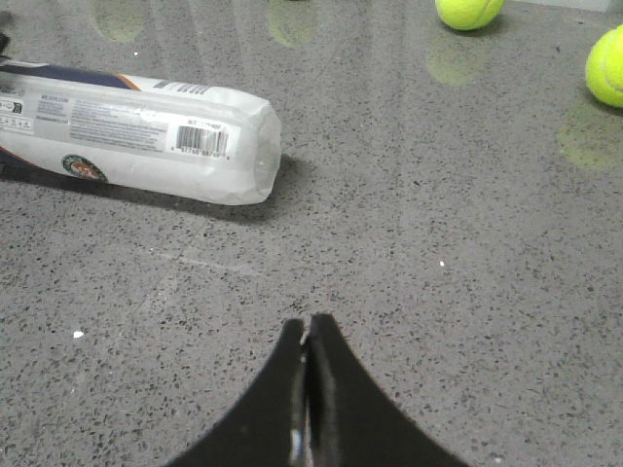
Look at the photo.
From where the picture was taken, pixel (484, 180) is about 34.2cm away.
Of pixel (127, 129) and pixel (39, 350), the shallower in depth is pixel (39, 350).
In this image, the depth of pixel (165, 316) is roughly 26.7cm.
The 3D distance between pixel (165, 316) and pixel (127, 129) comes to 11.6cm.
From where the picture was taken, pixel (278, 286) is about 28.0cm away.
From the viewpoint of this photo, pixel (463, 217) is 31.7cm away.
